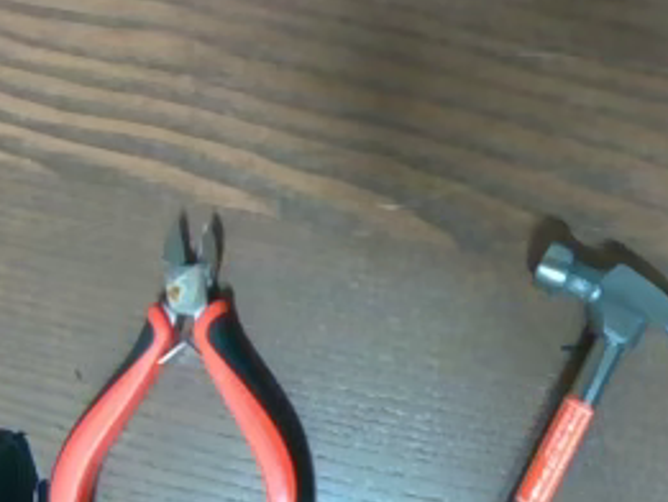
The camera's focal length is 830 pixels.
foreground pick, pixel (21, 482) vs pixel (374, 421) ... pixel (21, 482)
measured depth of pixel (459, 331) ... 27 cm
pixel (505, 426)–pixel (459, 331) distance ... 3 cm
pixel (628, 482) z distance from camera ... 26 cm
